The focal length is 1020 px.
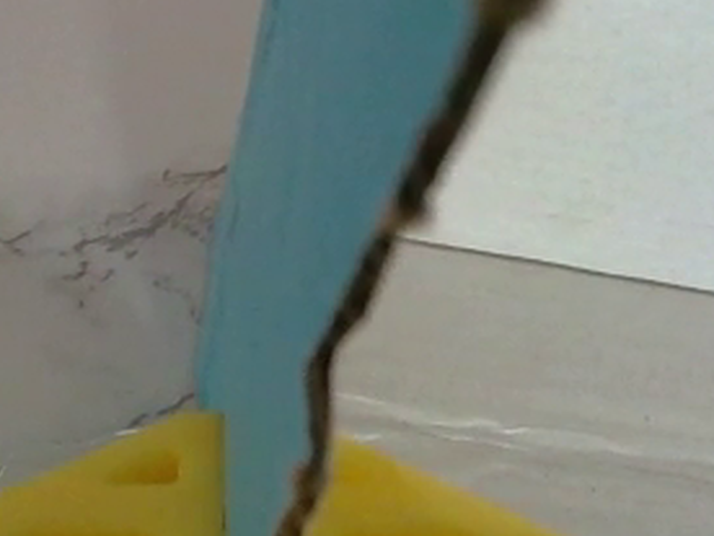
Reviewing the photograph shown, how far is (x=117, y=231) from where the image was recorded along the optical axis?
12.8 centimetres

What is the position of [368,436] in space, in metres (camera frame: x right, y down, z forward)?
(0.001, 0.020, 0.126)

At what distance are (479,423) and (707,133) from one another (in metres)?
0.058

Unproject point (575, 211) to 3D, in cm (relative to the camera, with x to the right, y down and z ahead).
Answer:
(2.9, -0.8, 14.2)

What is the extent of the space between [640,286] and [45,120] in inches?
3.33

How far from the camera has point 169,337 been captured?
12.4cm

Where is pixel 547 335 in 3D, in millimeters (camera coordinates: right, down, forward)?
(24, 8, 139)

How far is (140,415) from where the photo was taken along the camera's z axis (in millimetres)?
118

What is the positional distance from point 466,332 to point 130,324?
1.71 inches

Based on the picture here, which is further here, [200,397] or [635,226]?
[635,226]

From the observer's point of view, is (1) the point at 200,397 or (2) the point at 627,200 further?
(2) the point at 627,200

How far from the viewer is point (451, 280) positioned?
0.138m

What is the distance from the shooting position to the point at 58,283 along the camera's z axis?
122 millimetres

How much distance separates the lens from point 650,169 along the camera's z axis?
148 millimetres

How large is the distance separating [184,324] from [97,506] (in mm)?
53

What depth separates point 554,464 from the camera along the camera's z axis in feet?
0.429

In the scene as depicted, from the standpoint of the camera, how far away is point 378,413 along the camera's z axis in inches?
5.01

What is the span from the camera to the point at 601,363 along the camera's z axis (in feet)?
0.456

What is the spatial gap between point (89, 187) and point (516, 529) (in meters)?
0.077
